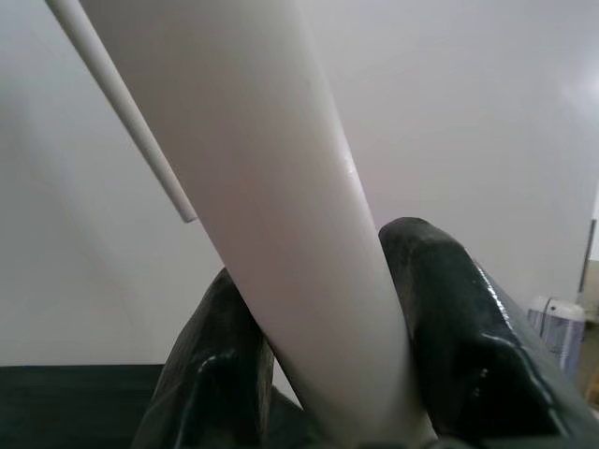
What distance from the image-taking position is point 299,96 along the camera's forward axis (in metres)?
0.056

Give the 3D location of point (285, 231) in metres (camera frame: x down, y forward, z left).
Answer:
(0.002, 0.057, 0.002)

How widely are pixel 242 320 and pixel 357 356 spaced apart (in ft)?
0.065

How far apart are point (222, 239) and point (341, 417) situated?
0.038 m

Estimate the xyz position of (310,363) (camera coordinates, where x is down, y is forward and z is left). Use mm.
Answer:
(25, 63, -2)

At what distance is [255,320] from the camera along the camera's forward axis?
2.54 inches

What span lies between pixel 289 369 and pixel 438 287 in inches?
1.16

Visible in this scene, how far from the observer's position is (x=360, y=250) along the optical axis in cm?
6.1

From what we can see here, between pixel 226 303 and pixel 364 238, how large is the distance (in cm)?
2.6

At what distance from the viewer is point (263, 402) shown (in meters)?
0.064

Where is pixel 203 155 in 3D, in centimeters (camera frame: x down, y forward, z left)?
(-0.9, 5.6, 1.4)

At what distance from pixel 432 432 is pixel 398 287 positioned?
0.027m

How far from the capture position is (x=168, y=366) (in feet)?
0.208

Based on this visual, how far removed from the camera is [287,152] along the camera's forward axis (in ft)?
0.182

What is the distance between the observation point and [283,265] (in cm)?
5.8

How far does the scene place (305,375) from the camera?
6.5cm

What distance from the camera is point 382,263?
2.55 inches
